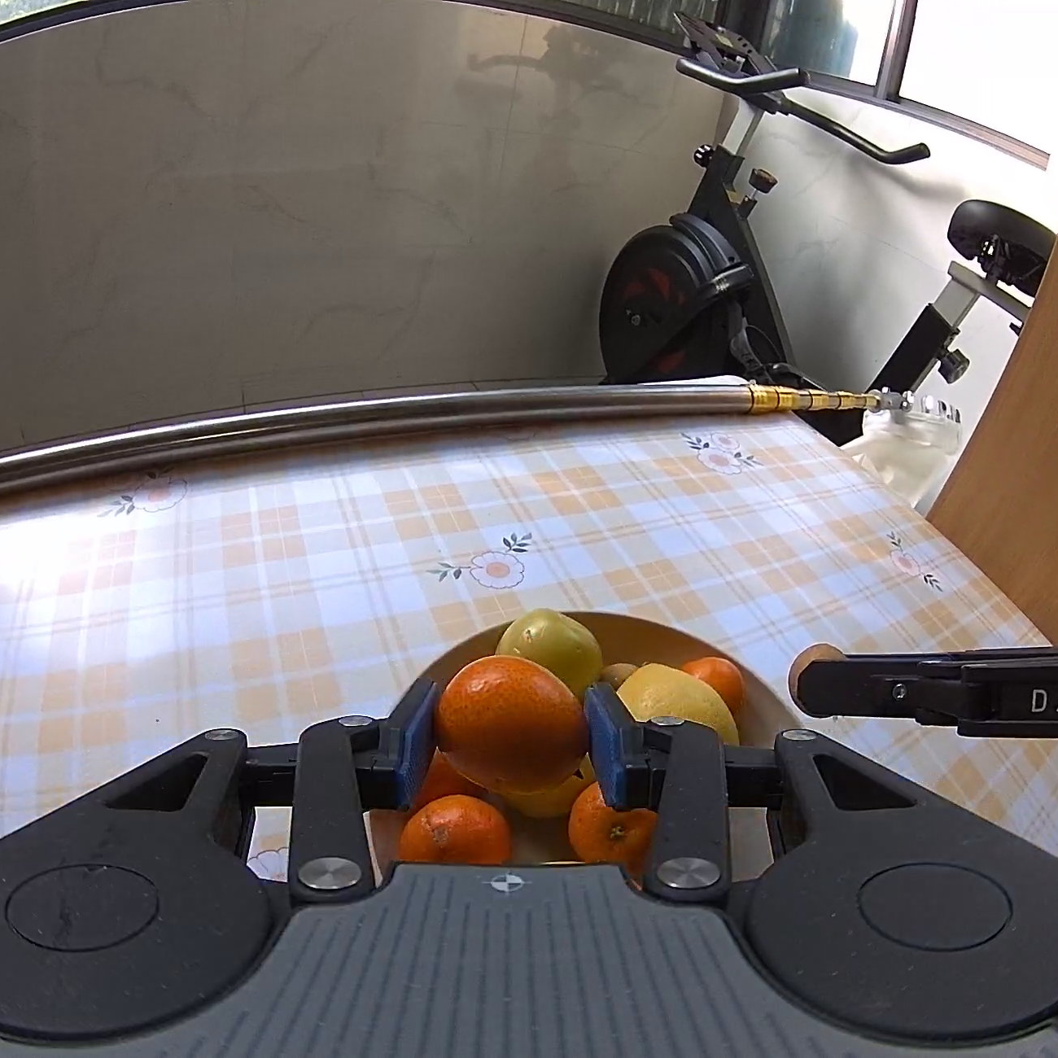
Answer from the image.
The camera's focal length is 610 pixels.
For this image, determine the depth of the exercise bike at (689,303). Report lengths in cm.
113.2 centimeters.

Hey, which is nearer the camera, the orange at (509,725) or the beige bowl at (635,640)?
The orange.

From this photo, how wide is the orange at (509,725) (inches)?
1.3 inches.

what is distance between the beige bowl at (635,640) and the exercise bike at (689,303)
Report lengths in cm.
105.0 centimeters.

